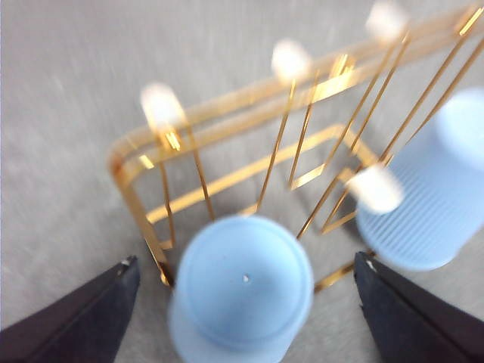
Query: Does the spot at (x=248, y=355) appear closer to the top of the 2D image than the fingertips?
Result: no
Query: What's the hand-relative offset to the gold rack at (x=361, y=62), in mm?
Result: right 144, up 60, forward 359
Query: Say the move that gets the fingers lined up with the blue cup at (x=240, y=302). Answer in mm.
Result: left 4, down 24
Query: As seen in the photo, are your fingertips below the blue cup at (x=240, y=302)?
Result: no
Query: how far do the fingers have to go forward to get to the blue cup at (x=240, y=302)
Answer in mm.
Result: 9
